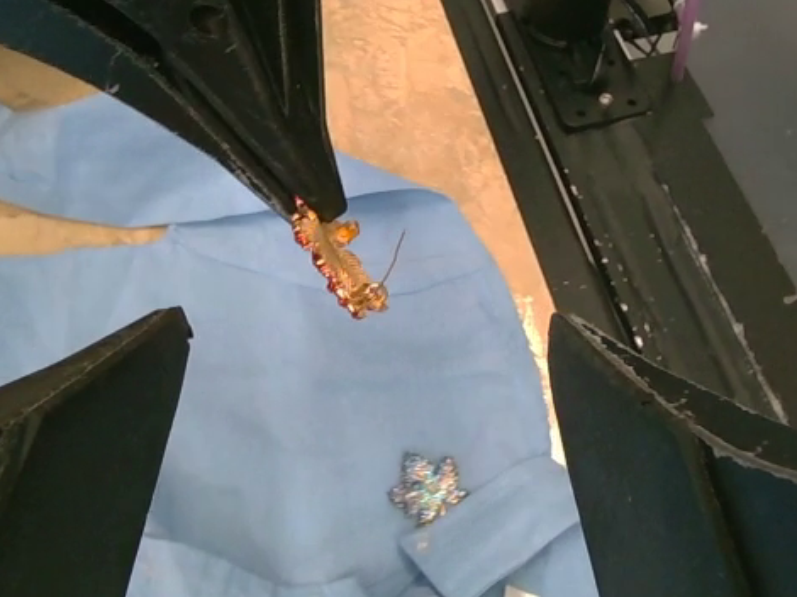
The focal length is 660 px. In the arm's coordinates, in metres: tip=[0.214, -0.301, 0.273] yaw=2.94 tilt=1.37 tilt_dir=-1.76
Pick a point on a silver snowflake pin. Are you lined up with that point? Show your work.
Silver snowflake pin: at (426, 489)
Where the gripper would land if lowered vertically: (411, 490)
Error right in the image ≈ 0.008 m
Error up in the image ≈ 0.001 m
Image right, in the arm's axes = (cos(yaw), sin(yaw)) = (cos(2.94), sin(2.94)) = (-0.980, 0.200)
Image up, in the arm's axes = (-sin(yaw), cos(yaw)) = (-0.200, -0.980)
Move = error right × image right + error up × image up = 0.008 × (-0.980, 0.200) + 0.001 × (-0.200, -0.980) = (-0.008, 0.001) m
New position = tip + move = (0.214, -0.301) + (-0.008, 0.001) = (0.206, -0.300) m
Distance to move = √((-0.008)² + 0.001²) = 0.008 m
Lined up (within 0.02 m)? 0.008 < 0.02, so yes
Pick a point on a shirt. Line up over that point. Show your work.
Shirt: at (275, 523)
Where the gripper would land if lowered vertically: (411, 490)
Error right in the image ≈ -0.074 m
Error up in the image ≈ -0.016 m
Image right, in the arm's axes = (cos(yaw), sin(yaw)) = (cos(2.94), sin(2.94)) = (-0.980, 0.200)
Image up, in the arm's axes = (-sin(yaw), cos(yaw)) = (-0.200, -0.980)
Move = error right × image right + error up × image up = -0.074 × (-0.980, 0.200) + (-0.016) × (-0.200, -0.980) = (0.076, 0.001) m
New position = tip + move = (0.214, -0.301) + (0.076, 0.001) = (0.290, -0.300) m
Distance to move = √(0.076² + 0.001²) = 0.076 m
Already lined up (within 0.02 m)? 0.076 ≥ 0.02, so no
